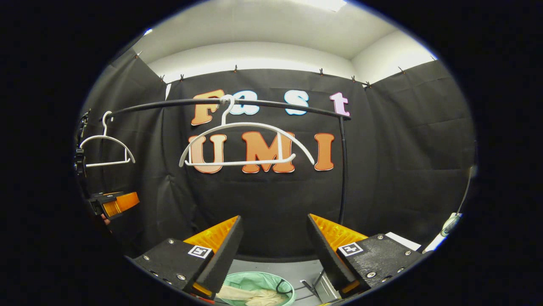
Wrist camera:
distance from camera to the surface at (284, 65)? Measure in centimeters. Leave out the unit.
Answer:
138.5
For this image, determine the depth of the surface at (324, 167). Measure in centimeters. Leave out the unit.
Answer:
97.2
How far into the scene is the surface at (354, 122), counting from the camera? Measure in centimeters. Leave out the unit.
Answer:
106.3
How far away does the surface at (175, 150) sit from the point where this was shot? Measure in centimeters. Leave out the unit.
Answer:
90.7
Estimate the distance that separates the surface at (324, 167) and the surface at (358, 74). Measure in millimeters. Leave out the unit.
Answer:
2086
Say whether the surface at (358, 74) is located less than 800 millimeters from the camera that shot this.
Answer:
no
